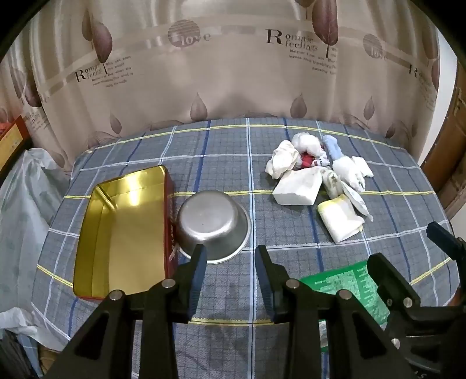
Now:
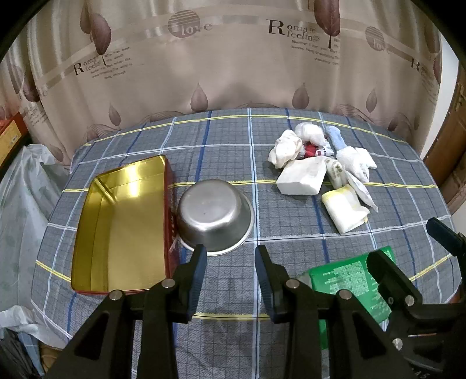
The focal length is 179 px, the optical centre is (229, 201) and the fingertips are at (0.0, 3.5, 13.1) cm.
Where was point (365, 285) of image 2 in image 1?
[357, 293]
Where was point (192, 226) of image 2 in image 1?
[191, 235]
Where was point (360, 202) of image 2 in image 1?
[355, 211]
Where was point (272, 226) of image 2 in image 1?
[267, 236]
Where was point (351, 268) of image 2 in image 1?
[343, 277]
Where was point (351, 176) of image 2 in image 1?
[346, 186]
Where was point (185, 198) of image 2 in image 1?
[184, 208]
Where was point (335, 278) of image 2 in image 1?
[327, 287]
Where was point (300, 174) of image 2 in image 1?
[296, 185]
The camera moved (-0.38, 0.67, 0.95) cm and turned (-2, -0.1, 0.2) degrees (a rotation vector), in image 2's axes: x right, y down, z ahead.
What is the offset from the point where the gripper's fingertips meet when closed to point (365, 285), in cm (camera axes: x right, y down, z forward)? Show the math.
In image 1: (357, 293)
Lens distortion: too large to triangulate
Depth by eye ≈ 13.9 cm
Right of the camera ≈ 15.1 cm
Down from the camera ≈ 9.3 cm
Offset = (right, down, depth) − fingertips = (15.1, 9.3, 13.9) − (0.0, 3.5, 13.1) = (15.1, 5.8, 0.8) cm
Between the fingers? no
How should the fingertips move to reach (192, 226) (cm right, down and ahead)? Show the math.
In image 1: (191, 235)
Lens distortion: small
Corrected for the turn = (191, 235) rotated by (2, 0.1, -0.2) degrees = (192, 229)
Parallax in y = 229 − 226 = 3 px, too small to triangulate
Depth by eye ≈ 23.2 cm
Right of the camera = (x − centre x) × depth / focal length = (192 − 229) × 23.2 / 179 = -4.8 cm
Down from the camera = (y − centre y) × depth / focal length = (226 − 201) × 23.2 / 179 = 3.2 cm
Offset = (right, down, depth) − fingertips = (-4.8, 3.2, 23.2) − (0.0, 3.5, 13.1) = (-4.8, -0.3, 10.1) cm
Between the fingers? no
